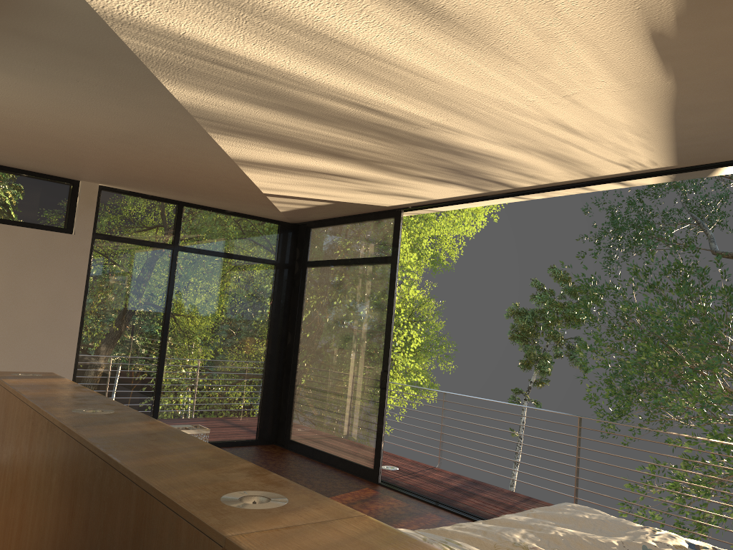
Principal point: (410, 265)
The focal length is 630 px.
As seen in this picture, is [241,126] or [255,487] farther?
[241,126]

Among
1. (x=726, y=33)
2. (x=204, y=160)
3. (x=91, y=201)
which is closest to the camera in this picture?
(x=726, y=33)

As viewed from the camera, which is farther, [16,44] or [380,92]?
[380,92]

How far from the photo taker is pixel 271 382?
703cm

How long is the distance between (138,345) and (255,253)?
5.05ft

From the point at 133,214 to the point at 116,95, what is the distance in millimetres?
4424

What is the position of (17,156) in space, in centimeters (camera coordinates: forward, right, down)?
(446, -277, -77)

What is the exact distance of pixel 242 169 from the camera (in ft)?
11.0

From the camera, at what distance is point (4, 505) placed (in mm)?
2528

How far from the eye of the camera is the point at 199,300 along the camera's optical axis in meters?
6.53

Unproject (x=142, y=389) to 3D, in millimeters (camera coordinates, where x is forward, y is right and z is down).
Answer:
(6135, -2607, 1199)

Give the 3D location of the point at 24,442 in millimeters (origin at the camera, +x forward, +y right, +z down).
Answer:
(2404, -1468, 671)

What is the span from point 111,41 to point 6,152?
11.4ft

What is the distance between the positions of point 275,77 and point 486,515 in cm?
406

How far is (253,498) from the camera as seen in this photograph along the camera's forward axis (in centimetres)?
1564

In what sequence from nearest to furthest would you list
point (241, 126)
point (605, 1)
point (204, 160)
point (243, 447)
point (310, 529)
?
point (310, 529) < point (605, 1) < point (241, 126) < point (204, 160) < point (243, 447)

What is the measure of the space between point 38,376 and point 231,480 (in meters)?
2.31

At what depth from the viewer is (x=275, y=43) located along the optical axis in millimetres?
1521

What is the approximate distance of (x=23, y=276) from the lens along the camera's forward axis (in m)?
5.42

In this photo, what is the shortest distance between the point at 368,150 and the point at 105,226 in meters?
4.05

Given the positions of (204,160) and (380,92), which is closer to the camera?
(380,92)

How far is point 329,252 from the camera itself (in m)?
6.71

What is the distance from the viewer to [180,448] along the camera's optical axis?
1.79 m
